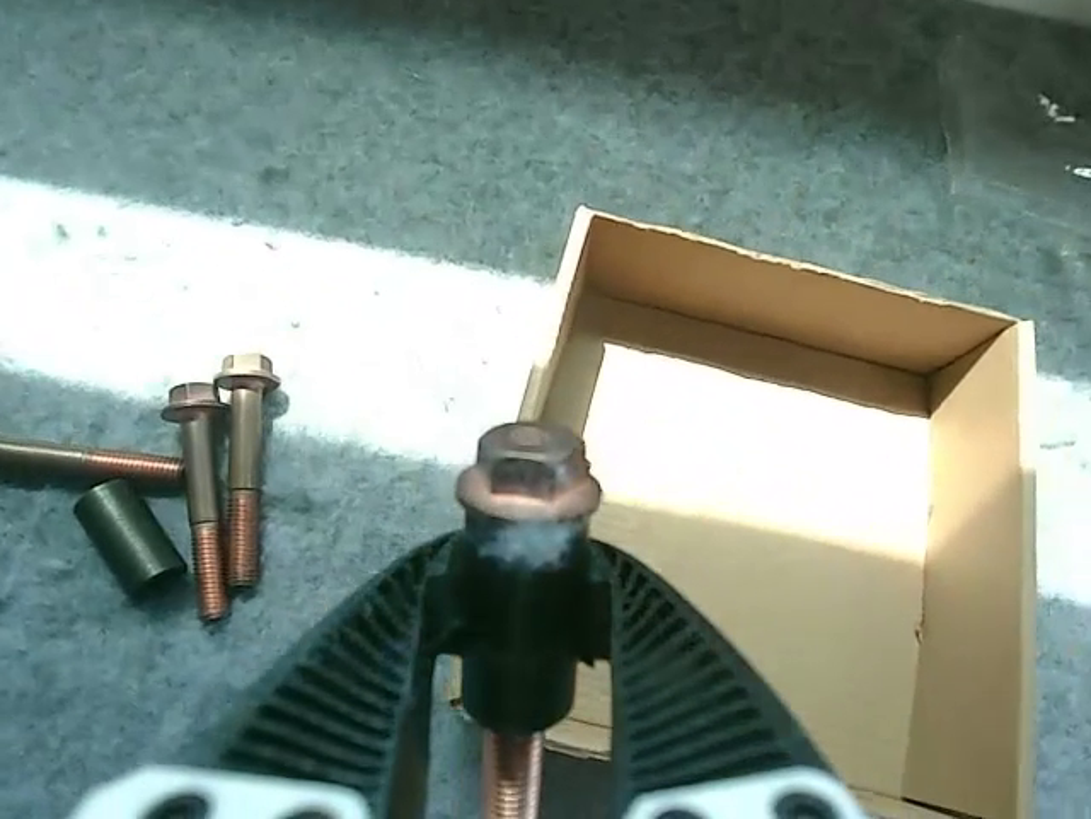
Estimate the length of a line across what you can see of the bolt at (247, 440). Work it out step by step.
Physical size ≈ 7.4 cm
Endpoints: (247, 354), (247, 587)
Apparent size = 587 − 354 = 233 px
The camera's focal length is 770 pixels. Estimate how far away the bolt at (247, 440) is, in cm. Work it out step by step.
Distance = focal length × physical size ÷ apparent size = 770 × 7.4 ÷ 233 = 24.5 cm
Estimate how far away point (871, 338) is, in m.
0.275
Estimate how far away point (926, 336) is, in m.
0.266
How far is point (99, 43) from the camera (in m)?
0.305
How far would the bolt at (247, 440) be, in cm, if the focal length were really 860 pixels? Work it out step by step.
Distance = focal length × physical size ÷ apparent size = 860 × 7.4 ÷ 233 = 27.3 cm
